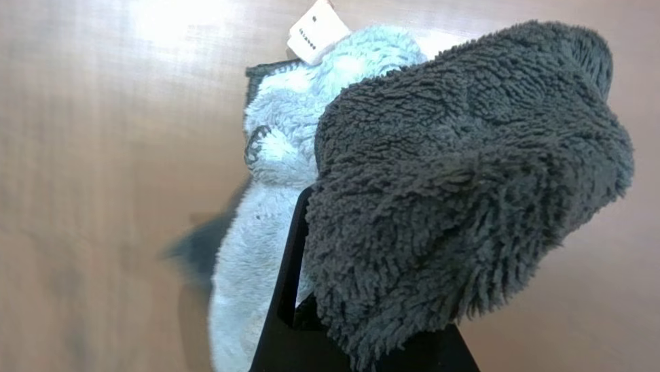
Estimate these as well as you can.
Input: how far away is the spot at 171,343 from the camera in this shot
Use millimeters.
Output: About 204mm
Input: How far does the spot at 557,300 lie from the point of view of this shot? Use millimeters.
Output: About 189mm
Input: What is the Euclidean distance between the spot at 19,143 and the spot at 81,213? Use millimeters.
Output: About 43mm
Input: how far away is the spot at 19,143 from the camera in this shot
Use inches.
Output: About 7.7in
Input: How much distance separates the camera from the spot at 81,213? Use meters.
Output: About 0.199m
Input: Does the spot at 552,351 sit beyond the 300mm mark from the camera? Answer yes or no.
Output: No
